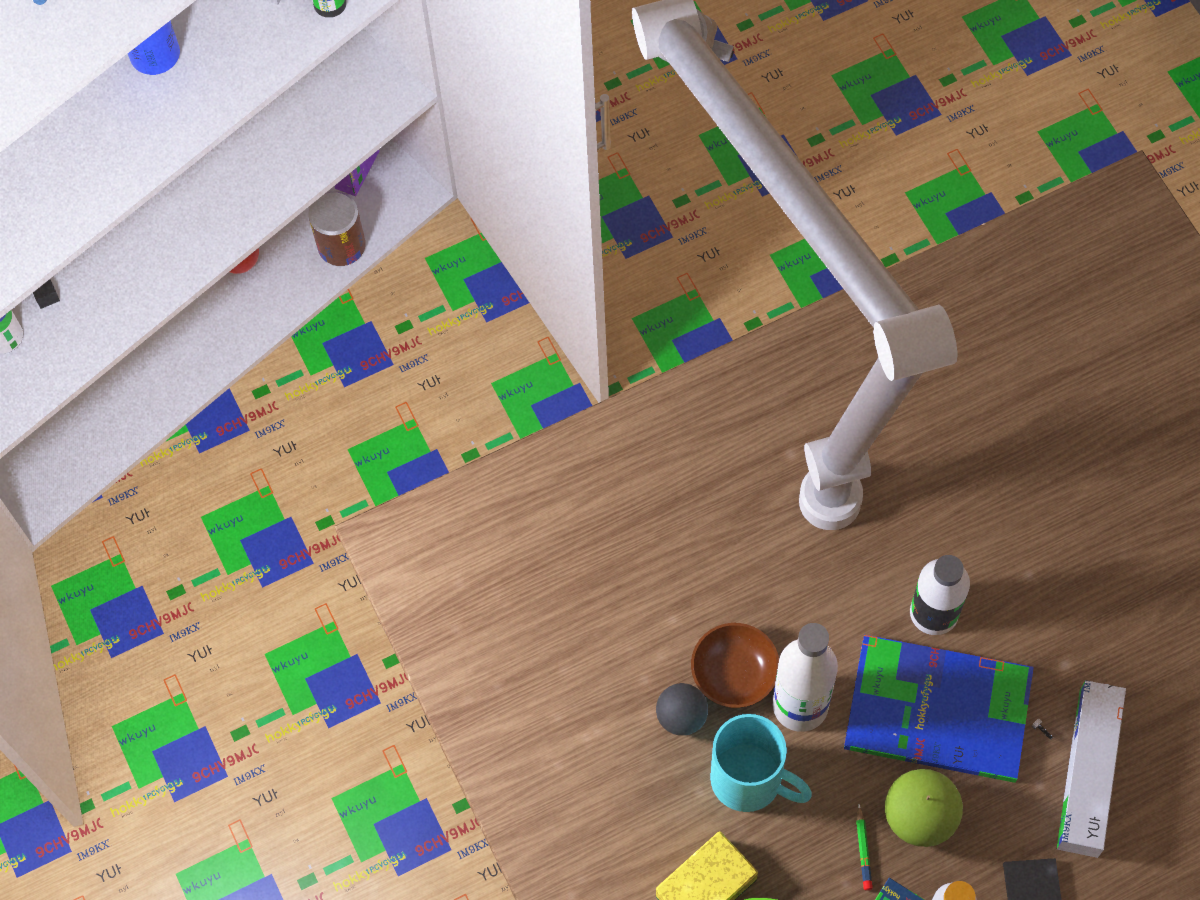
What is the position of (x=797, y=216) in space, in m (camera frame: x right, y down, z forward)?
(0.177, -0.210, 2.129)

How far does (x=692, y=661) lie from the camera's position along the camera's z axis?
99.65 inches

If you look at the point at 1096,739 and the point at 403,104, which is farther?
the point at 403,104

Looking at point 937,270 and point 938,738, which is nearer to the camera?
point 938,738

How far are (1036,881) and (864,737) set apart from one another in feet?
0.76

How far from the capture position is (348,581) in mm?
3441

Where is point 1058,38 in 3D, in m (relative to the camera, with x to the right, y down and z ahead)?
(0.729, -0.654, 3.766)

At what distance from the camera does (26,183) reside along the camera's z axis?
118.64 inches

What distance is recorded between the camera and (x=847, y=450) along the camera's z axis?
7.800 feet

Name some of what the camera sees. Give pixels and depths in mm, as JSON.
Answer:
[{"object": "sponge", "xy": [710, 874], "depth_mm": 2436}, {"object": "bowl", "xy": [735, 665], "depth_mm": 2554}]

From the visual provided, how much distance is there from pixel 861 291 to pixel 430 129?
158.3 centimetres

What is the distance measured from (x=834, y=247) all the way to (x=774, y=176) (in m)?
0.11

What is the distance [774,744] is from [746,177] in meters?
1.42

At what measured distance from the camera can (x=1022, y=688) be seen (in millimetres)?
2526

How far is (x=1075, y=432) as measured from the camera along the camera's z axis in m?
2.65

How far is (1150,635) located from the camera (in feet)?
8.40

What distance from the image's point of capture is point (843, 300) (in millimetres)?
2724

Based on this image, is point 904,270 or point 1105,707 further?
point 904,270
